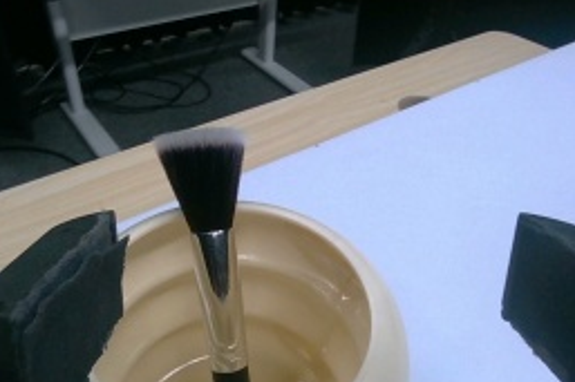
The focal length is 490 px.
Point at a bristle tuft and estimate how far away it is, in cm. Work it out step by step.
Location: (200, 153)
Edges: (199, 128), (199, 231)
Size in pixels = 231 - 128 = 103 px
Actual size: about 3.2 cm
Depth = focal length * actual size / size in pixels = 490 * 3.2 / 103 = 15.2 cm
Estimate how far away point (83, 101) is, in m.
1.624
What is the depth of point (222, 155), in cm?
14.9
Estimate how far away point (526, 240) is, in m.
0.090
